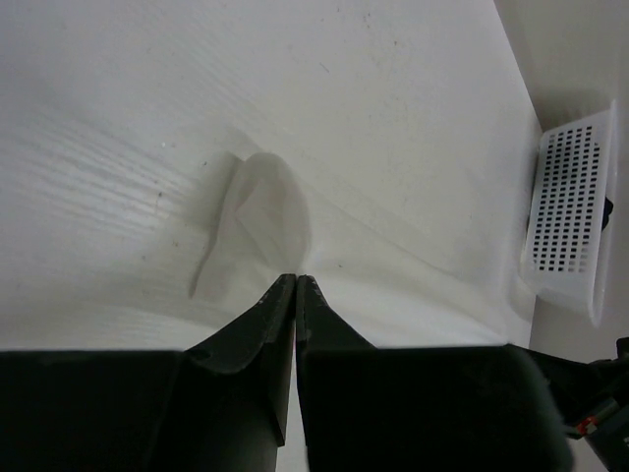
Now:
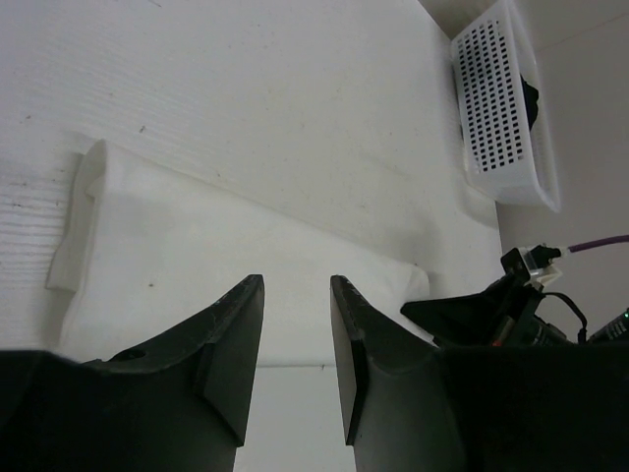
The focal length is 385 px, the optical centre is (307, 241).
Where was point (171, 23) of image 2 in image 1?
[333, 87]
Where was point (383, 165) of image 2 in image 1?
[457, 247]
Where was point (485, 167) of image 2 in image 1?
[541, 266]
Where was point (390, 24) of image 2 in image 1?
[499, 109]
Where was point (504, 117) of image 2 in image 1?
[576, 225]
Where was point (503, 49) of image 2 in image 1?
[595, 160]
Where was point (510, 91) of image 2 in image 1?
[590, 203]
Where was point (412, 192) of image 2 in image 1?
[473, 276]
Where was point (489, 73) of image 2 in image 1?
[574, 177]
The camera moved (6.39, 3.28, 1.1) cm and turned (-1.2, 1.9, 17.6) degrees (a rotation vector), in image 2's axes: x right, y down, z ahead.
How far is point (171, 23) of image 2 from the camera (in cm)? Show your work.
Same point in image 1: (333, 87)
Lens distortion: small
Corrected for the turn = (333, 87) rotated by (1.2, -1.9, -17.6) degrees = (271, 79)
Parallax in x = 271 − 171 = 100 px
Pixels from centre = 271 − 307 = -36 px
Depth = (focal length × move right − pixels from centre × move ahead) ÷ parallax = (385 × 6.39 − (-36) × 1.1) ÷ 100 = (2460.15 − (-39.6)) ÷ 100 = 2499.75 ÷ 100 = 25.0 cm
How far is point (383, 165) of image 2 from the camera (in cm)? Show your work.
Same point in image 1: (457, 247)
Lens distortion: small
Corrected for the turn = (457, 247) rotated by (1.2, -1.9, -17.6) degrees = (436, 196)
Parallax in x = 436 − 383 = 53 px
Pixels from centre = 436 − 307 = 129 px
Depth = (focal length × move right − pixels from centre × move ahead) ÷ parallax = (385 × 6.39 − 129 × 1.1) ÷ 53 = (2460.15 − 141.9) ÷ 53 = 2318.25 ÷ 53 = 43.7 cm
